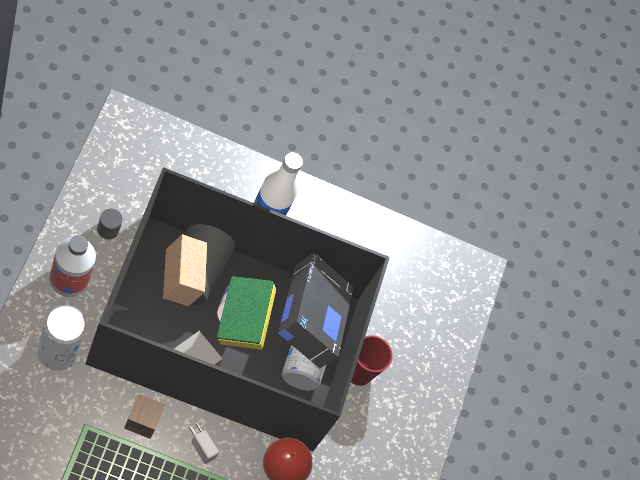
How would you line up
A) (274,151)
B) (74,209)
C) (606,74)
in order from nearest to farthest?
(74,209) < (274,151) < (606,74)

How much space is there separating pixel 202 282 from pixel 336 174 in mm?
1226

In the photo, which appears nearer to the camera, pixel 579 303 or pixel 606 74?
pixel 579 303

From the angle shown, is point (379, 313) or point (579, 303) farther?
point (579, 303)

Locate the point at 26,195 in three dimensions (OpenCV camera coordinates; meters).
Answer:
(-0.649, -0.098, 3.469)

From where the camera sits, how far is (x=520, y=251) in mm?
3733

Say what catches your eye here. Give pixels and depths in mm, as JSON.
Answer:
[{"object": "can", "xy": [61, 337], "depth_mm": 2428}, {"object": "cylinder", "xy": [109, 223], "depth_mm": 2624}]

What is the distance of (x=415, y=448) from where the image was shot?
263.2cm

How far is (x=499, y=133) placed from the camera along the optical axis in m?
3.869

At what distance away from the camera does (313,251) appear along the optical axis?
263.0cm

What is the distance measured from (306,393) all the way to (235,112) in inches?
48.33

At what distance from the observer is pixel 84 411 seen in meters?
2.513

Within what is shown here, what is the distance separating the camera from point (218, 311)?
100.46 inches

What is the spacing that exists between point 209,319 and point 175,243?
164mm

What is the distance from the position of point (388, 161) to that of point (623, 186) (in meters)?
0.610

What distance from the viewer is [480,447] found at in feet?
11.415

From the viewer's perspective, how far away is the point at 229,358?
2.614 m

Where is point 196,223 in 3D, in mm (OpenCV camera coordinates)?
(-210, -28, 2664)
